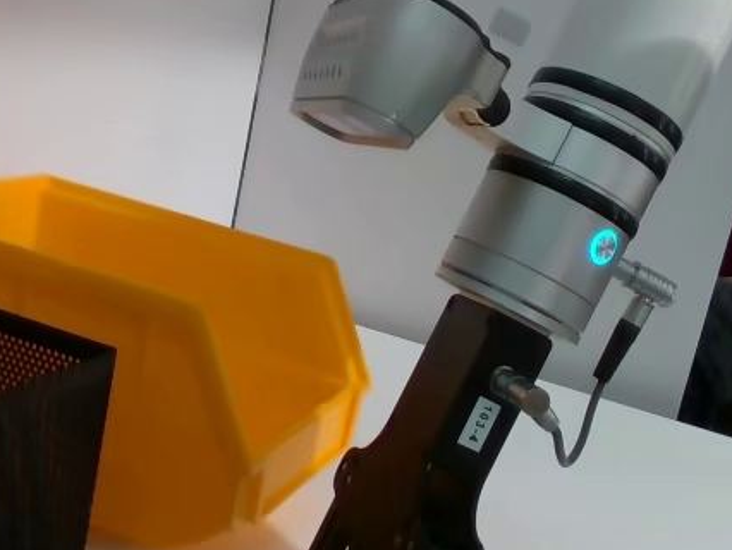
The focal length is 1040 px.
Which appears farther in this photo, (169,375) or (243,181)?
(243,181)

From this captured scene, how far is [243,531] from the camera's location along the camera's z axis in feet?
1.643

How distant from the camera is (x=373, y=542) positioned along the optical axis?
0.367 meters

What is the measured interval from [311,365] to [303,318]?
0.98 inches

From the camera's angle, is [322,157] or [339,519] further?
[322,157]

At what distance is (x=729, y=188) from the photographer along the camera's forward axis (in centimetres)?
78.5

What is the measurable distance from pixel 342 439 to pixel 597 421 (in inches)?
10.95

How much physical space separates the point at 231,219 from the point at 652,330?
1.193ft

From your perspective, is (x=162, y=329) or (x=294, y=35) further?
(x=294, y=35)

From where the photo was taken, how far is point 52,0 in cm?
60.3

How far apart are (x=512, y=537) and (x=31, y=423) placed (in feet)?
0.944

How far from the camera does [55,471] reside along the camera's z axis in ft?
1.224

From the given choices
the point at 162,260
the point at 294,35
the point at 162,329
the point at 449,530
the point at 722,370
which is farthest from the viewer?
the point at 722,370

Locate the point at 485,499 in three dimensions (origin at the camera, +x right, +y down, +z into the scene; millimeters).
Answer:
(67, 127, 590)

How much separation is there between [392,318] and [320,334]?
1.121 ft

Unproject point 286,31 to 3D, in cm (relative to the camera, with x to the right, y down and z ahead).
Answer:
(-6.5, -20.0, 86.6)

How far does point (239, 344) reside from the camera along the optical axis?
562mm

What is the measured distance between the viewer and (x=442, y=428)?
356mm

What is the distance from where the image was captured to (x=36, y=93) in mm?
612

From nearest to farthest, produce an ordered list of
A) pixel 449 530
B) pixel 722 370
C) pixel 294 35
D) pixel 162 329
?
1. pixel 449 530
2. pixel 162 329
3. pixel 294 35
4. pixel 722 370

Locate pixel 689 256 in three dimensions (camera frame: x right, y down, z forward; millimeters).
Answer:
(251, -14, 804)

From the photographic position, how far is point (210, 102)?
0.810 m

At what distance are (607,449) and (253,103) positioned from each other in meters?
0.409
